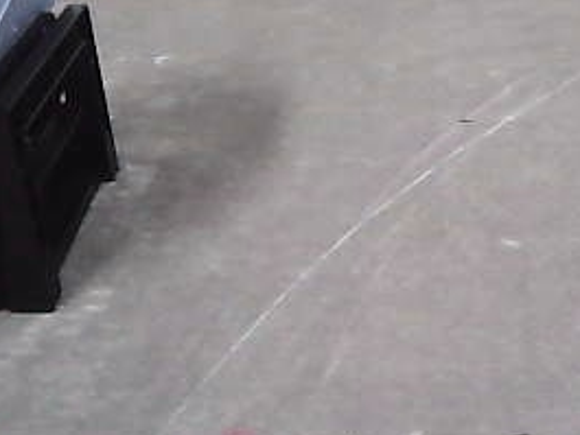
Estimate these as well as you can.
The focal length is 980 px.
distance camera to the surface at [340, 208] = 16.9 inches
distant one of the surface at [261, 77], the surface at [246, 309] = the surface at [261, 77]
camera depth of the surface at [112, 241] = 16.4 inches
